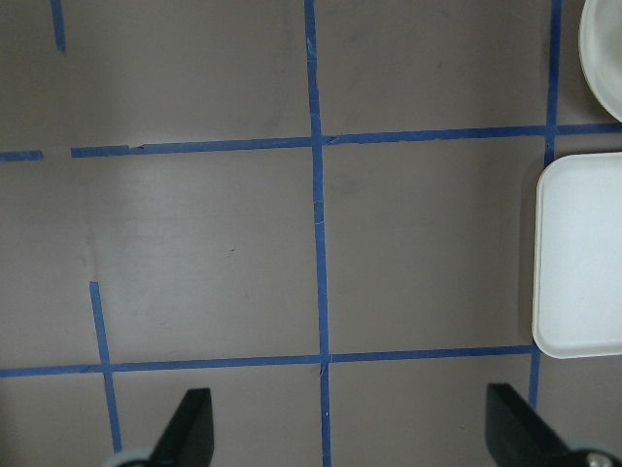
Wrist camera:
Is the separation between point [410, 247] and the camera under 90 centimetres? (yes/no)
Yes.

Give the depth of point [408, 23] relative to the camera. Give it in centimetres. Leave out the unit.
43.8

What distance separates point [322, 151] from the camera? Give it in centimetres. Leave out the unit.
46.2

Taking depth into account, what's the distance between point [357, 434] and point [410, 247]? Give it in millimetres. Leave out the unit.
230

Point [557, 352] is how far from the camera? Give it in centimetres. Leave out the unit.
50.6

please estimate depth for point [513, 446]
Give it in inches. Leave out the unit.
4.9

